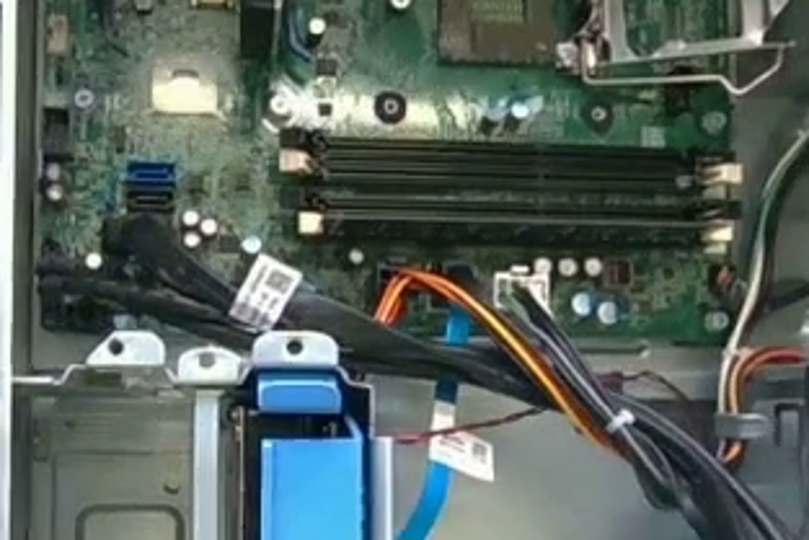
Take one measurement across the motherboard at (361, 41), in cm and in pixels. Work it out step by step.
Real size ≈ 23.6 cm
Edges: (39, 38), (731, 46)
Apparent size = √((731 - 39)² + (46 - 38)²) = 692 px
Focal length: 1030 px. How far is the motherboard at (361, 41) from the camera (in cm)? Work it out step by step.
Depth = focal length × real size / apparent size = 1030 × 23.6 / 692 = 35.1 cm
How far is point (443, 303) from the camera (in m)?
0.352
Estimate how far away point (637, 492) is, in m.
0.381
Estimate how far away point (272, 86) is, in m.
0.354
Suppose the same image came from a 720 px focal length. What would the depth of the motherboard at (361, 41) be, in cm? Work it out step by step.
Depth = focal length × real size / apparent size = 720 × 23.6 / 692 = 24.6 cm
